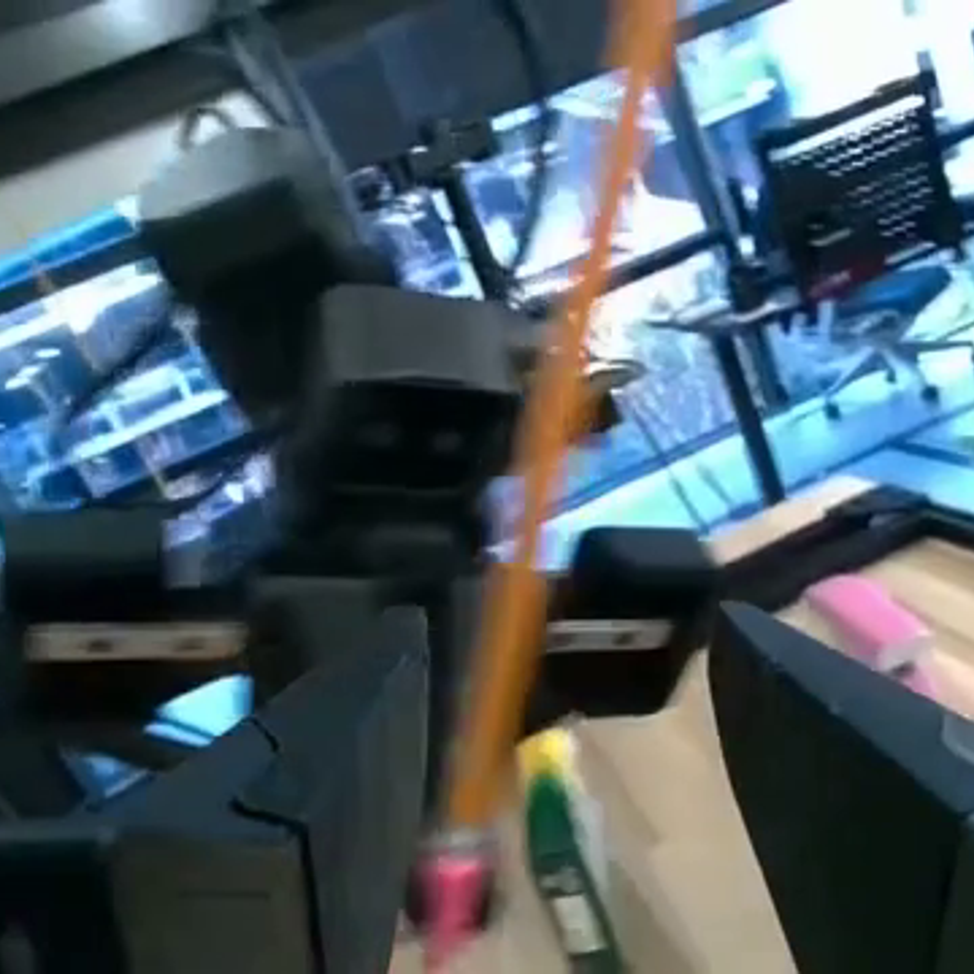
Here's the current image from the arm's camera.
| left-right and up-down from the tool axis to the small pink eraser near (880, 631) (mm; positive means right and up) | (187, -171) |
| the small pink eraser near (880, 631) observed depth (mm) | 454 |
